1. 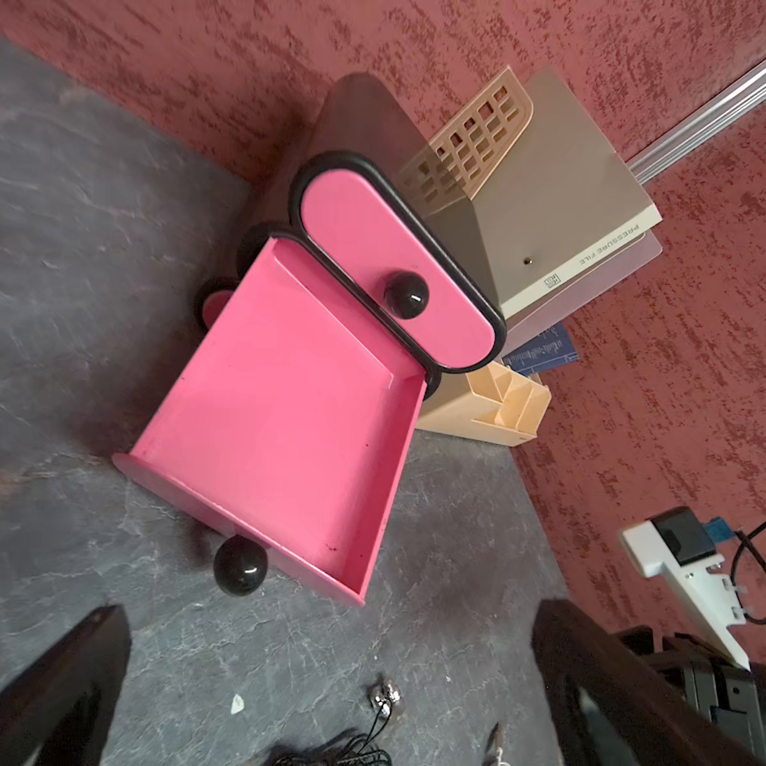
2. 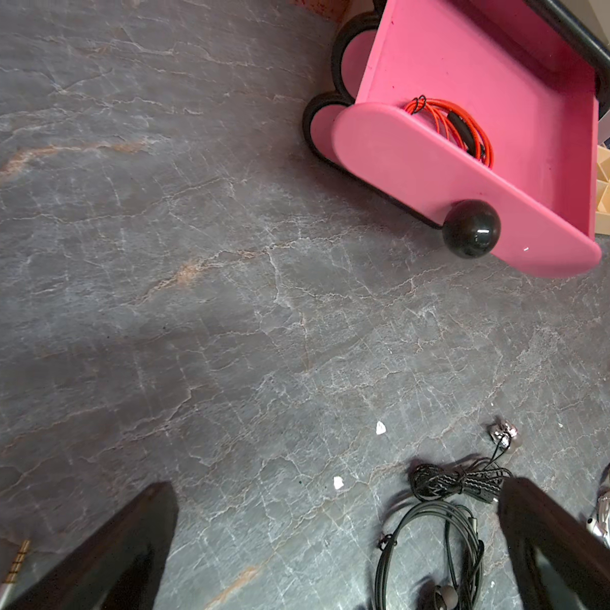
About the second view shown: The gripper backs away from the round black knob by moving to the left.
